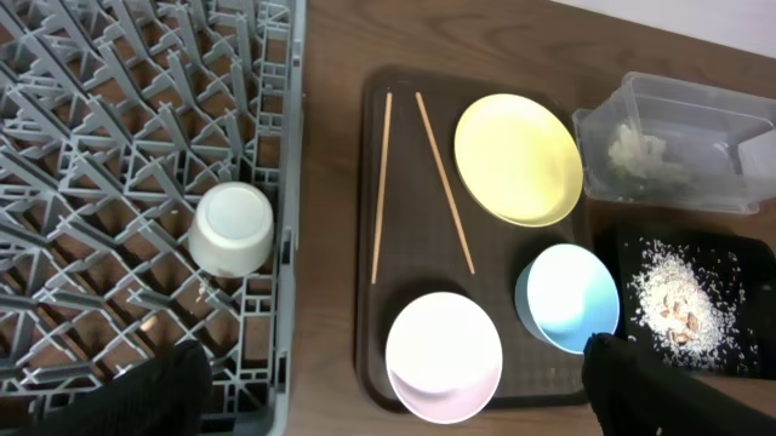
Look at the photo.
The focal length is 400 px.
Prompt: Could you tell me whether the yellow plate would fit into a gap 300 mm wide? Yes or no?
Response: yes

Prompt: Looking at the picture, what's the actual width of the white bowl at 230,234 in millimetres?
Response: about 62 mm

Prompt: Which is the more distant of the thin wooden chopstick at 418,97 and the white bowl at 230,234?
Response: the thin wooden chopstick

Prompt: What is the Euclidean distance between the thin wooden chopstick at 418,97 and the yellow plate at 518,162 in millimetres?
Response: about 156 mm

